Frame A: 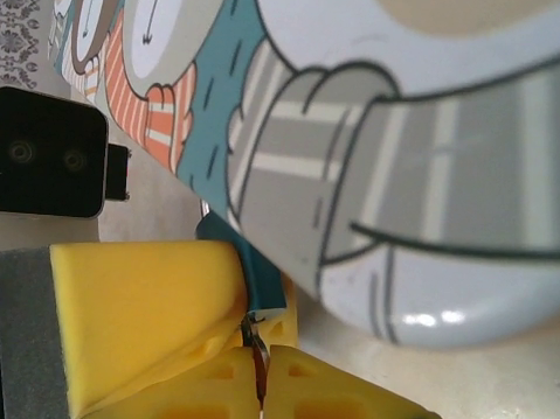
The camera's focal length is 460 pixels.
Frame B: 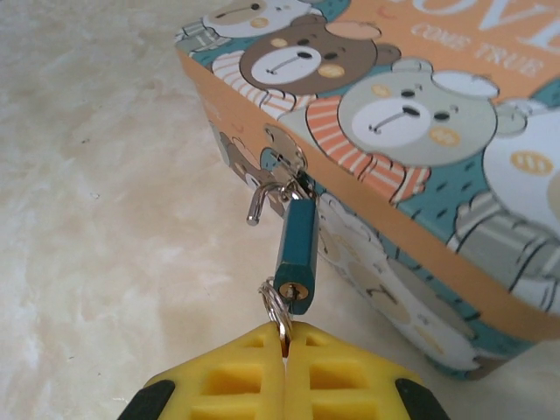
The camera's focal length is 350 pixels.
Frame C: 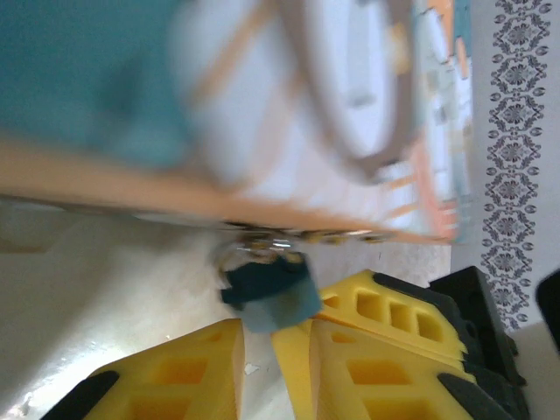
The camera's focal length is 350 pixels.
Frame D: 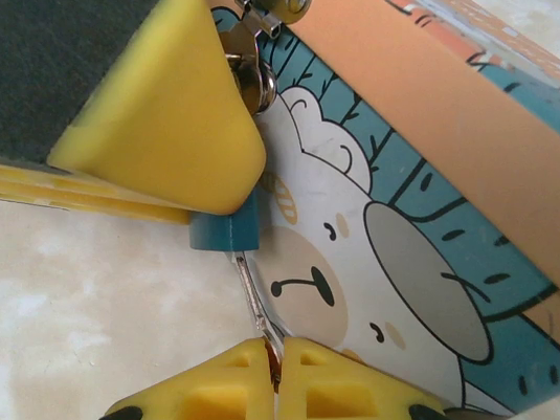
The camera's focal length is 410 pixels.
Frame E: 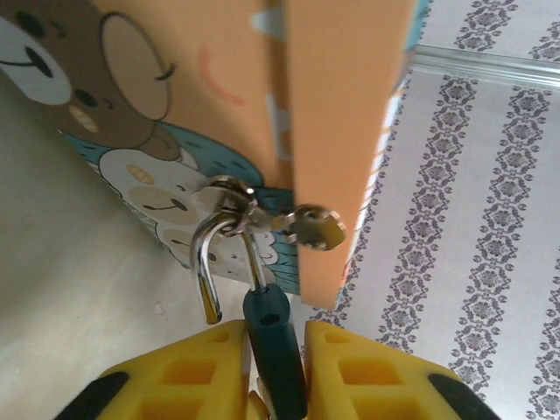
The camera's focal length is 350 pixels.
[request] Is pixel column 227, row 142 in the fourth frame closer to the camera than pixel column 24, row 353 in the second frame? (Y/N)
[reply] Y
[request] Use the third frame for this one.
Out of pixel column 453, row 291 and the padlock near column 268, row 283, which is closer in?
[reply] the padlock near column 268, row 283
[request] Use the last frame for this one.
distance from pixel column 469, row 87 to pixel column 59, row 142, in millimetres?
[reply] 811 millimetres
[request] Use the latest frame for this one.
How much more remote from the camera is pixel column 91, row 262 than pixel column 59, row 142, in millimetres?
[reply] 23 millimetres
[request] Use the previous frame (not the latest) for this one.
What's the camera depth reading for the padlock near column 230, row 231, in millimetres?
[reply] 85 millimetres
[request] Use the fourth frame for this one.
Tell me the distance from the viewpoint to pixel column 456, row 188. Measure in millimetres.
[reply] 63 millimetres
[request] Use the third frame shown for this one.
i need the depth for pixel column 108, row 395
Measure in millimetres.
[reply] 57 millimetres
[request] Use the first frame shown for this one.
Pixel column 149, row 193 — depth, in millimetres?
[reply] 313 millimetres
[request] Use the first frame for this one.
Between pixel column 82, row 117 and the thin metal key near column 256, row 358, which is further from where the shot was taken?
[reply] pixel column 82, row 117
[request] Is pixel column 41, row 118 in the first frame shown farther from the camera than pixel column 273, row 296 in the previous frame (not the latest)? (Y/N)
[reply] Y
